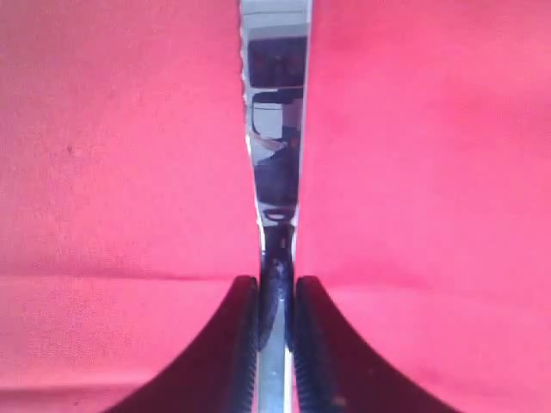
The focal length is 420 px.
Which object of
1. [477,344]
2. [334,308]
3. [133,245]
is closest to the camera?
[334,308]

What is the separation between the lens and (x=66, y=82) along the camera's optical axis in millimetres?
156

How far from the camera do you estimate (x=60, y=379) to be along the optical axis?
0.193 meters

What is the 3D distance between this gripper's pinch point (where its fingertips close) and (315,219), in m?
0.059

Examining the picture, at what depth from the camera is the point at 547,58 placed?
0.158 meters

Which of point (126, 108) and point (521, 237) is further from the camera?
point (521, 237)

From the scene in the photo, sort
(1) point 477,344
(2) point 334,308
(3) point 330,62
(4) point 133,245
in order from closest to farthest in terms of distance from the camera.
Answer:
1. (2) point 334,308
2. (3) point 330,62
3. (4) point 133,245
4. (1) point 477,344

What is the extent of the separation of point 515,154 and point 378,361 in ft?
0.421

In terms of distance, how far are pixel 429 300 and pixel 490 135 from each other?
7.6 centimetres

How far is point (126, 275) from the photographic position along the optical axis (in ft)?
0.594

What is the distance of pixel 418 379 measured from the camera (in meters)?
0.203

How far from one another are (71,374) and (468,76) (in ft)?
0.686

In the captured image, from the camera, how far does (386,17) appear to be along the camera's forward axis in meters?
0.152

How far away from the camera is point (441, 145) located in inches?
6.57

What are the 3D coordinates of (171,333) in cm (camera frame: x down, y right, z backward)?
(6.4, -4.5, -19.0)

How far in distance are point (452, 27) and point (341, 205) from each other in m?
0.076

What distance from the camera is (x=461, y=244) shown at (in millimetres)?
181

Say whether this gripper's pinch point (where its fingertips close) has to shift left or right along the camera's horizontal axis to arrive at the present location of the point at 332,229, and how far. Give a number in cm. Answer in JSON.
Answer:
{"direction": "right", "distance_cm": 2.3}

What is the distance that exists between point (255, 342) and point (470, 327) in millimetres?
137

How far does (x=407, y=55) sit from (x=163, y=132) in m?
0.096

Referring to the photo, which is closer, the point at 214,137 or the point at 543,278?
the point at 214,137

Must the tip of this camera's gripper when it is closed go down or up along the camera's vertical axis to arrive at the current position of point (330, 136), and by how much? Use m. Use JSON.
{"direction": "up", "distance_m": 0.054}

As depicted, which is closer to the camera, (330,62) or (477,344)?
(330,62)

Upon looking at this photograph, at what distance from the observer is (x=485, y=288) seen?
18.9cm

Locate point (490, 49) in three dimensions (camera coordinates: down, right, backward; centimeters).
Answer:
(-5.1, 7.9, -15.7)

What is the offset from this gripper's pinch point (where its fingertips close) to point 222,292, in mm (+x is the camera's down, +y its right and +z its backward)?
(12, -24, -66)

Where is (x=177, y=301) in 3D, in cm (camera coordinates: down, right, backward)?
(4.9, -4.2, -18.6)
